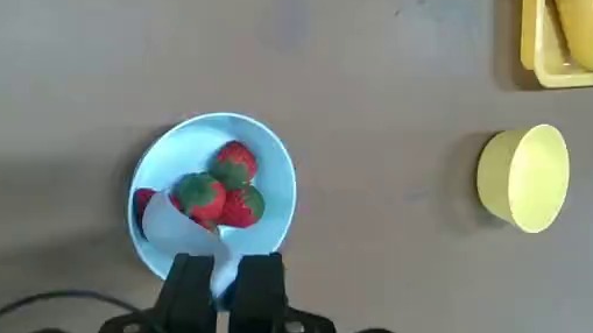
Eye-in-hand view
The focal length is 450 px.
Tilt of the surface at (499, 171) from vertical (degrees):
18 deg
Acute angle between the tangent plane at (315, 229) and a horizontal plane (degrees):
0 deg
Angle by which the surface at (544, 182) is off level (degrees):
40 deg
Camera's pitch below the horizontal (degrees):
55 deg
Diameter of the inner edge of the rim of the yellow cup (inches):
4.4 in
